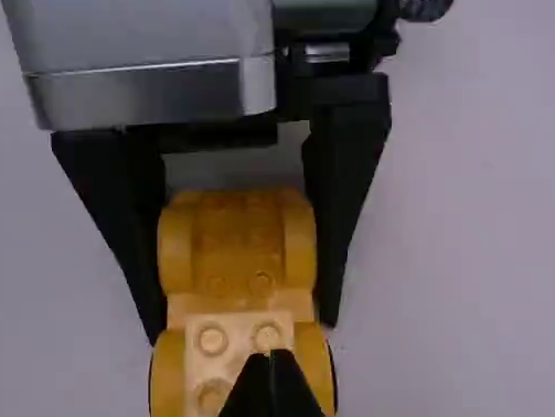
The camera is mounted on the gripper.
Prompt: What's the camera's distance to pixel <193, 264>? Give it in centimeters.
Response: 14.3 centimeters.

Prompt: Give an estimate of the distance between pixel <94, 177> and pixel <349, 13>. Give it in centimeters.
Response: 8.3 centimeters.

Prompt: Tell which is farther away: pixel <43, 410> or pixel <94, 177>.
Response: Pixel <43, 410>.

